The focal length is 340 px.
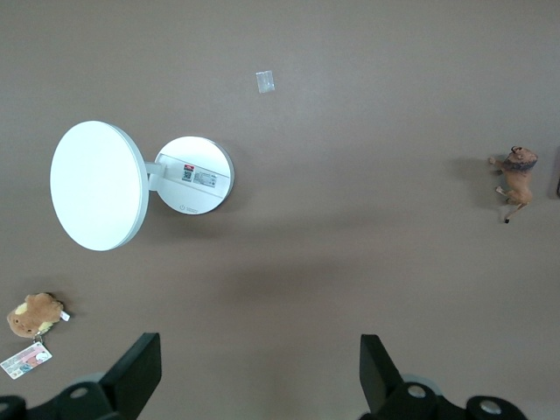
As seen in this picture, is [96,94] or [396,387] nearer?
[396,387]

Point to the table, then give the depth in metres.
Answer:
(260,372), 0.605 metres

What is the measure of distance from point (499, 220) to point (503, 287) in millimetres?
118

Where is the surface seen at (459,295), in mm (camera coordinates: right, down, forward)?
(304, 140, 579)

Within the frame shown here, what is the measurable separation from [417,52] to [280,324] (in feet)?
1.607

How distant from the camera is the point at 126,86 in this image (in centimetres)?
51.7

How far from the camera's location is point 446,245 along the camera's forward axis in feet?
1.850

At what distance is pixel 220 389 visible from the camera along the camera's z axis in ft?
2.005

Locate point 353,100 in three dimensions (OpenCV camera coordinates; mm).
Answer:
(110, -175, 521)

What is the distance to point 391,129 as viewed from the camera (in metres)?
0.530

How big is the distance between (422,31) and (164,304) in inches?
23.64

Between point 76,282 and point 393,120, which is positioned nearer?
point 393,120

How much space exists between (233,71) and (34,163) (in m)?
0.350

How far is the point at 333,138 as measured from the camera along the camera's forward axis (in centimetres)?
53.2

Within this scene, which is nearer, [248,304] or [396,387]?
[396,387]

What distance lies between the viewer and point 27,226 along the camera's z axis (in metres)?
0.556

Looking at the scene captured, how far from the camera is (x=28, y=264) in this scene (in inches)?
22.36

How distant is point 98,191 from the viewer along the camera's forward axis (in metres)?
0.302
